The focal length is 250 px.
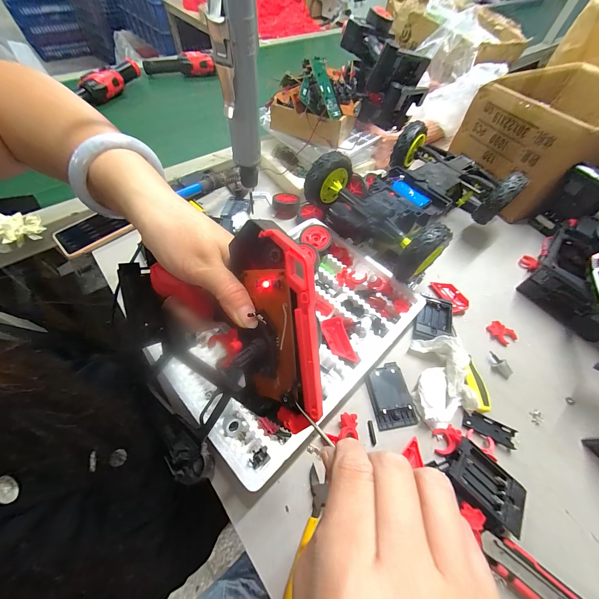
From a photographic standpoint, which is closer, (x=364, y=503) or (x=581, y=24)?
(x=364, y=503)

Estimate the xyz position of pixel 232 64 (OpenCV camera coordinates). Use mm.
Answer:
(-59, -206, 223)

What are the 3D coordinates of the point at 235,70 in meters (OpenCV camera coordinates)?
(-0.058, -0.207, 0.231)

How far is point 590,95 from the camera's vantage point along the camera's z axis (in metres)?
0.591

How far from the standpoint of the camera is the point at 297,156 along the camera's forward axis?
59.4cm

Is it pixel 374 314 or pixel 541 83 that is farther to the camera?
pixel 541 83

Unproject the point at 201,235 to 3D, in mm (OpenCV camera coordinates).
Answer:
(-68, -44, 176)

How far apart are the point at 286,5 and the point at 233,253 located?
1841mm

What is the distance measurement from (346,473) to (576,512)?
0.384 metres

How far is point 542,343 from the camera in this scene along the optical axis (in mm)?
410

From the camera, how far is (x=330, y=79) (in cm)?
49.1

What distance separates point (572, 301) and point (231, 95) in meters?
0.562

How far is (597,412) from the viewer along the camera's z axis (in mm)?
354

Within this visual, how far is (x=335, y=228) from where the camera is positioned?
0.442 meters

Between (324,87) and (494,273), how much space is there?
1.548 feet

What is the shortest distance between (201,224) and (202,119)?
0.740 meters

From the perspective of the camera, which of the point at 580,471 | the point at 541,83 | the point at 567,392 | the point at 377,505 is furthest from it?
the point at 541,83

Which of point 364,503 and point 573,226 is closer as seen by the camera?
point 364,503

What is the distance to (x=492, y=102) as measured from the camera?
50.5 centimetres

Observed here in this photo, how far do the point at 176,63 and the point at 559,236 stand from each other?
119.4cm

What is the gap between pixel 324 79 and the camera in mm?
476

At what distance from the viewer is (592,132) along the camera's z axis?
0.416 meters

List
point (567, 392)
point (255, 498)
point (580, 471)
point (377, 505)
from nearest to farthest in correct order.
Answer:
1. point (377, 505)
2. point (255, 498)
3. point (580, 471)
4. point (567, 392)
